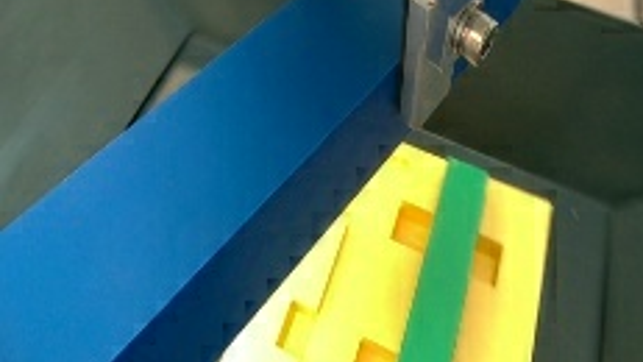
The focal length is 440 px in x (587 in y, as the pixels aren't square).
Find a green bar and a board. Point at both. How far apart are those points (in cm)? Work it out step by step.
Green bar: pixel (432, 318), depth ≈ 33.0 cm
Board: pixel (530, 346), depth ≈ 34.4 cm
Difference across the image ≈ 8.3 cm
Depth difference = 34.4 − 33.0 = 1.4 cm
Distance = √(difference across the image² + depth difference²) = √(8.3² + 1.4²) = 8.4 cm
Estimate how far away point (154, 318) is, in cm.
9.3
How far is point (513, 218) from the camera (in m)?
0.39
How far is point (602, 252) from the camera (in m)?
0.43
